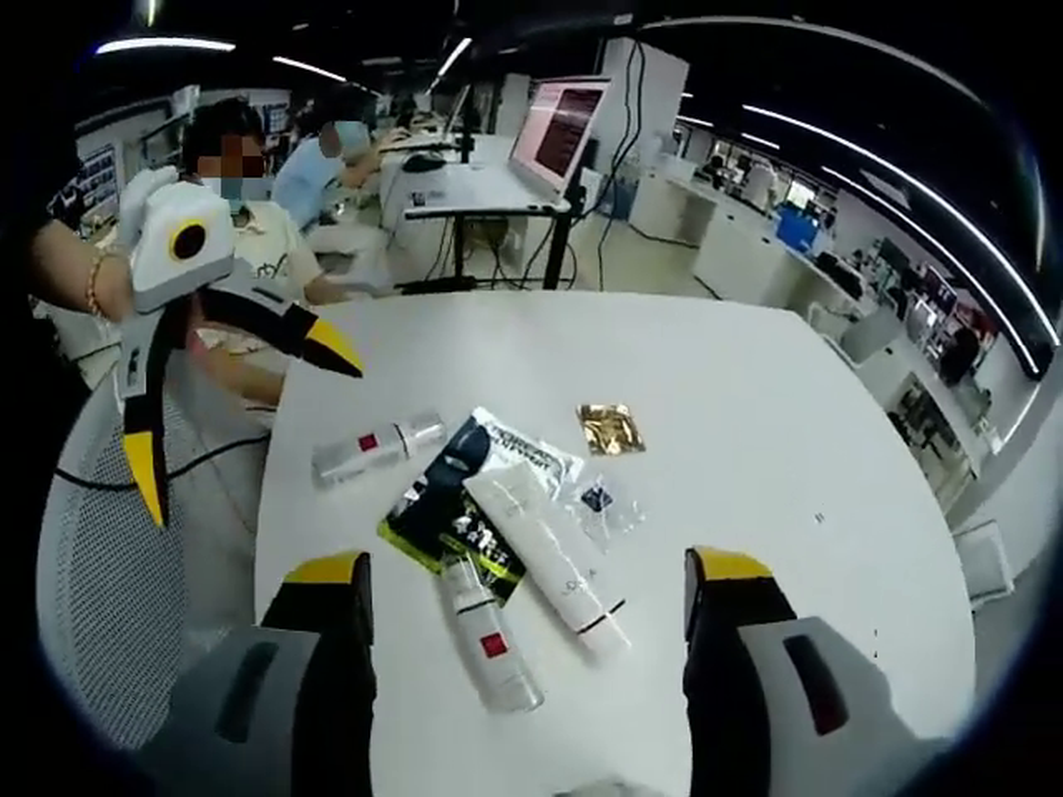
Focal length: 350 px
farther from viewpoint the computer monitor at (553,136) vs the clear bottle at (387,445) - The computer monitor
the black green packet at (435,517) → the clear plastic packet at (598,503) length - 0.14 m
